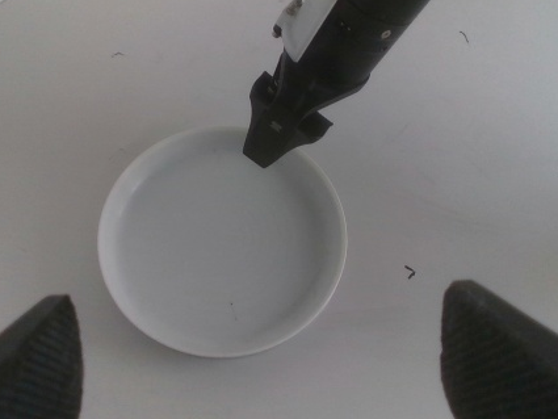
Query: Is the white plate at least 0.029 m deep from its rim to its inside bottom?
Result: No.
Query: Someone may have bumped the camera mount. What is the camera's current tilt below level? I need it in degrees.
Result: 61
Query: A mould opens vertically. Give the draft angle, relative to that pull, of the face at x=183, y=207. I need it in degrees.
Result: 89
